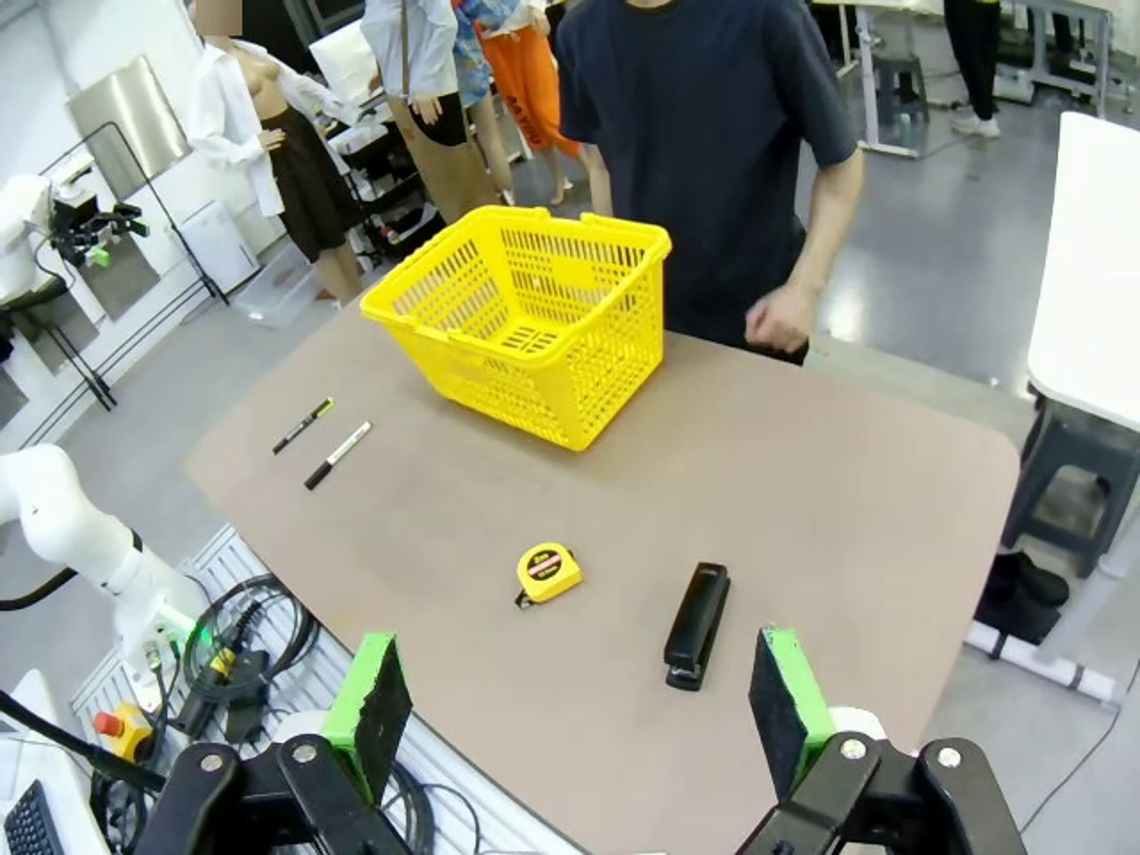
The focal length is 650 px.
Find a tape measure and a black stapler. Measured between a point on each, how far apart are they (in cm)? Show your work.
Tape measure: pixel (547, 569), depth ≈ 66.9 cm
Black stapler: pixel (699, 615), depth ≈ 56.3 cm
Difference across the image ≈ 14.1 cm
Depth difference = 66.9 − 56.3 = 10.6 cm
Total distance = √(difference across the image² + depth difference²) = √(14.1² + 10.6²) = 17.6 cm
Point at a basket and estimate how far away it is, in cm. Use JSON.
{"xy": [524, 312], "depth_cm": 99.2}
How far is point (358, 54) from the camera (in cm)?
260.7
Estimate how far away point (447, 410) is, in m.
0.920
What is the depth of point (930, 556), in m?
0.568
